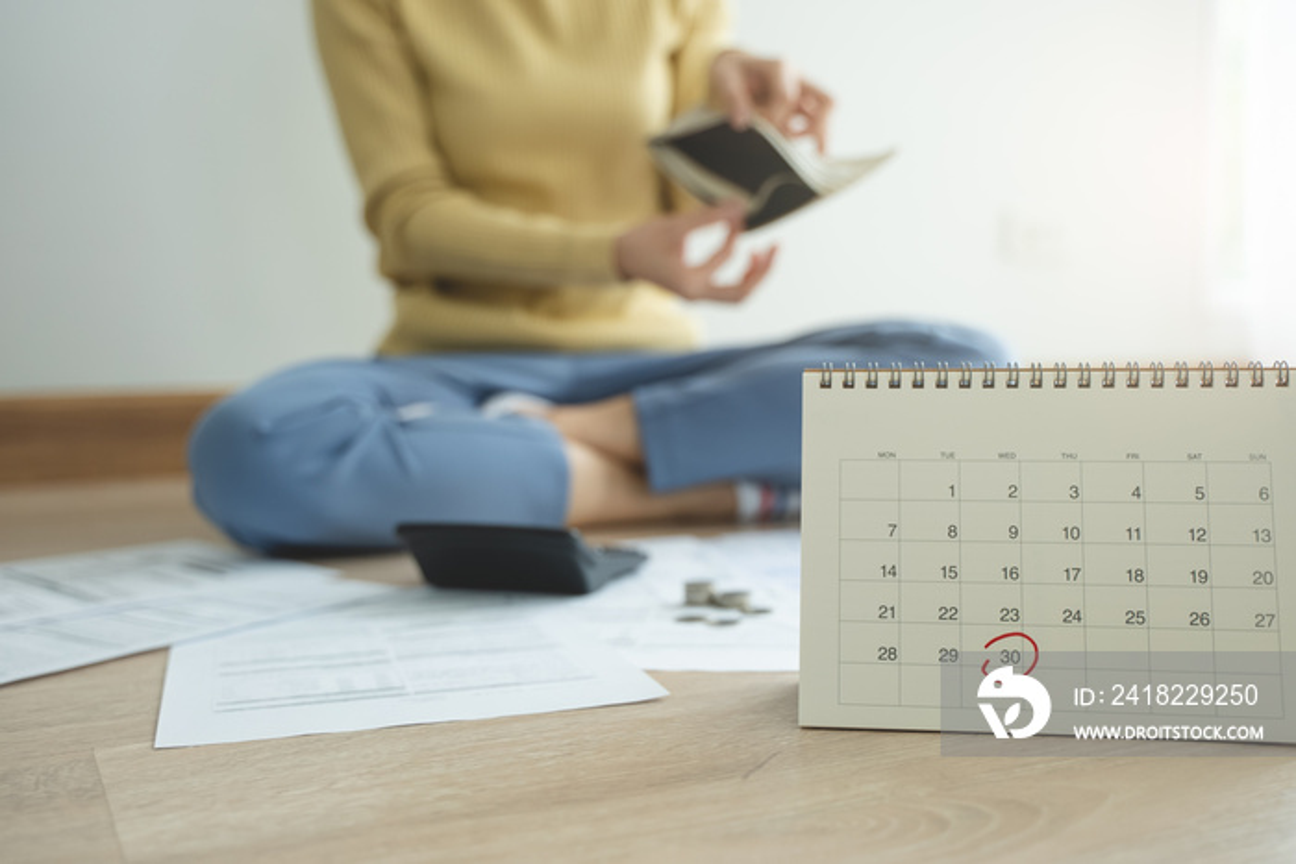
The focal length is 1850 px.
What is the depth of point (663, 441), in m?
1.391
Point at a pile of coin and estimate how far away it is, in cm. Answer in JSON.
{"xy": [717, 602], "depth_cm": 106.9}
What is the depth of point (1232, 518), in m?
0.793
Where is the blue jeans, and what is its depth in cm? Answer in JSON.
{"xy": [511, 467], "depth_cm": 132.4}
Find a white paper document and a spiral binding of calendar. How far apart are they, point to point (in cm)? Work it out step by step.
White paper document: at (389, 670), depth ≈ 92.9 cm
Spiral binding of calendar: at (1048, 376), depth ≈ 80.5 cm
Difference across the image ≈ 33.7 cm
Depth difference = 92.9 - 80.5 = 12.4 cm
Straight-line distance = sqrt(difference across the image^2 + depth difference^2) = sqrt(33.7^2 + 12.4^2) = 35.9 cm
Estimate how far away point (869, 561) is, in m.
0.807
